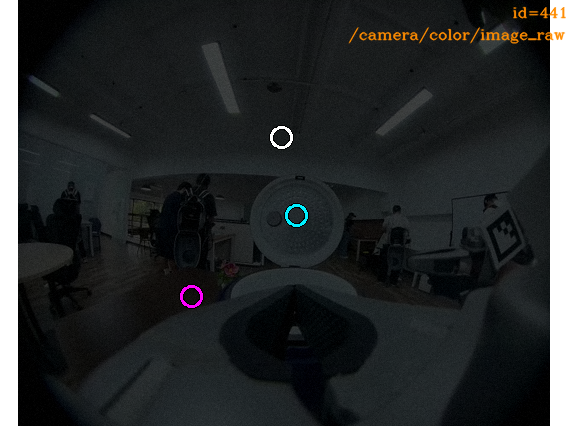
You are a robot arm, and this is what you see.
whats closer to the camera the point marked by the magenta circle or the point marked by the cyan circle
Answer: The point marked by the cyan circle
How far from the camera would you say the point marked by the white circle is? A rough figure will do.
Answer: 3.1 m
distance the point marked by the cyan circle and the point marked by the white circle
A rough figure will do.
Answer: 3.4 m
